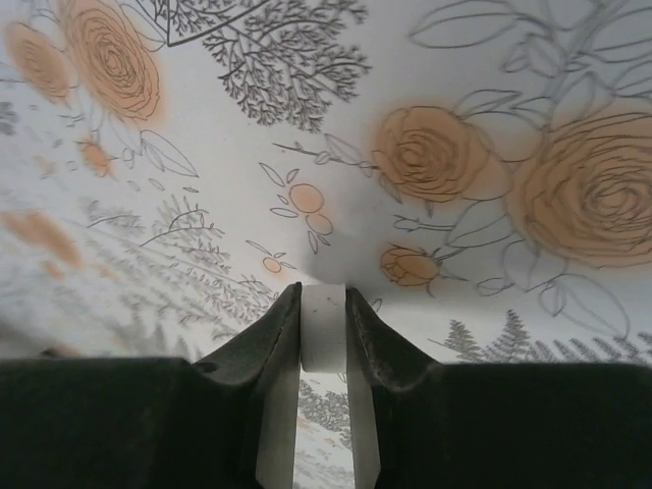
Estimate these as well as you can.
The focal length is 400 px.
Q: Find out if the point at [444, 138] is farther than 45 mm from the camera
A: yes
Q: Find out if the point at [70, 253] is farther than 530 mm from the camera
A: no
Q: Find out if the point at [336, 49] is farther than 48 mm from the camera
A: yes
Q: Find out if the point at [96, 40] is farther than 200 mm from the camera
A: no
